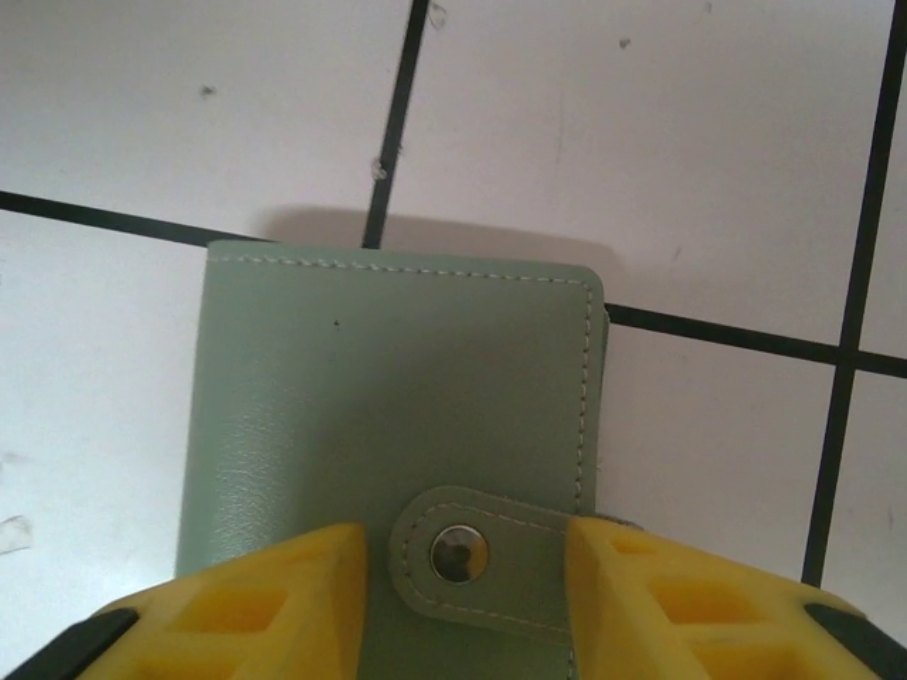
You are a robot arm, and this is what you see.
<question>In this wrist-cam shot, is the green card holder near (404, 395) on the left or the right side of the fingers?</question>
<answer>left</answer>
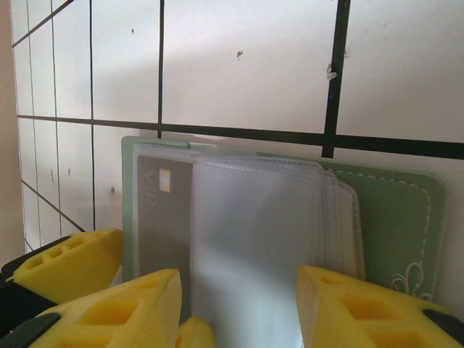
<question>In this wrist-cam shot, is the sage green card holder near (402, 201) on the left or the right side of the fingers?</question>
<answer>right</answer>
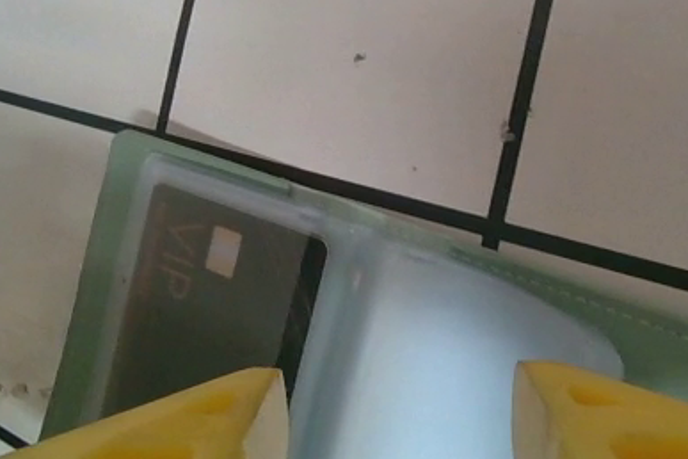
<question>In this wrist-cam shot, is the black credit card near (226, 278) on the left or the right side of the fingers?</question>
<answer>left</answer>
